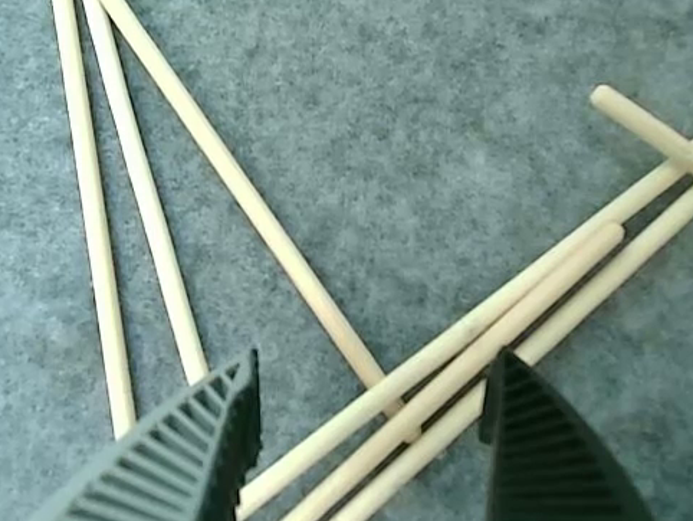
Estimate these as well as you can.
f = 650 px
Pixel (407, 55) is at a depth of 14.1 cm.
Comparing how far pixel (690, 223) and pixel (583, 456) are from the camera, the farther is pixel (690, 223).
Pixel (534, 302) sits 13.2 cm from the camera.
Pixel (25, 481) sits 14.2 cm from the camera.
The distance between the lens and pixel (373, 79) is 14.1 cm.
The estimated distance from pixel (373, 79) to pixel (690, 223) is 7.3 cm.
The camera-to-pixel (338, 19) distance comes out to 14.1 cm.
